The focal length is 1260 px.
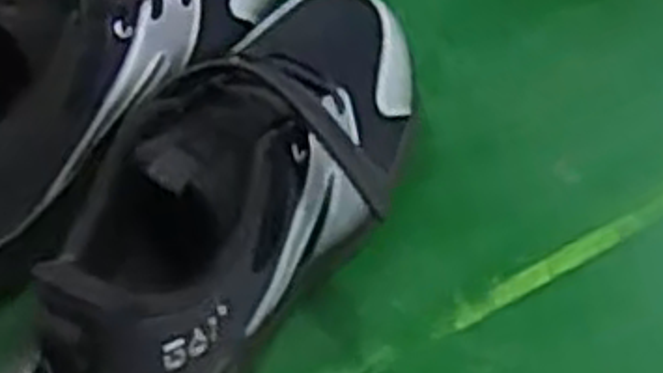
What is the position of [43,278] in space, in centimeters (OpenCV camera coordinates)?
(-10.1, 3.2, 43.5)

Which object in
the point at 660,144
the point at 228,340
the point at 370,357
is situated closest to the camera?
the point at 228,340

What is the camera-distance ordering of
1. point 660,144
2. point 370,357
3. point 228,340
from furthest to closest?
1. point 660,144
2. point 370,357
3. point 228,340

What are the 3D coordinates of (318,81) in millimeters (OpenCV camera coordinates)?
(-6, -45, 537)

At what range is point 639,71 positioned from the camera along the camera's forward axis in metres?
0.657

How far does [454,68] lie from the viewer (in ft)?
2.184

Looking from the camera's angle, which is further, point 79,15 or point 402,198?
point 402,198

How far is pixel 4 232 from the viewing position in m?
0.539

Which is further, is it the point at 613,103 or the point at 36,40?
the point at 613,103

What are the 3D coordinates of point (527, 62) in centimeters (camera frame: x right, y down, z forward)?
(10.2, -6.5, 66.7)

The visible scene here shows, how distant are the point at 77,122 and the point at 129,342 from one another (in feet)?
0.435

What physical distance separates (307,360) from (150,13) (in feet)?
0.566

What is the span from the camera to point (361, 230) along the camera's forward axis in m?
0.571

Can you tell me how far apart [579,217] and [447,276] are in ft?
0.247

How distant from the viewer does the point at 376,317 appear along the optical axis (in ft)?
1.852

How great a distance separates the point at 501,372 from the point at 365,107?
133 mm

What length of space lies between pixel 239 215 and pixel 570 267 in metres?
0.183

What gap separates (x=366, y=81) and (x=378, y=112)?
0.016 metres

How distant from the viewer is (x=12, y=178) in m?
0.527

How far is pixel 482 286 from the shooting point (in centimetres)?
58.0

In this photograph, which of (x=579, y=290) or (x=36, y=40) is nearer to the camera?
(x=36, y=40)

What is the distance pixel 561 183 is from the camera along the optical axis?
2.035 ft

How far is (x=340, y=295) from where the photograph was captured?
0.571 m
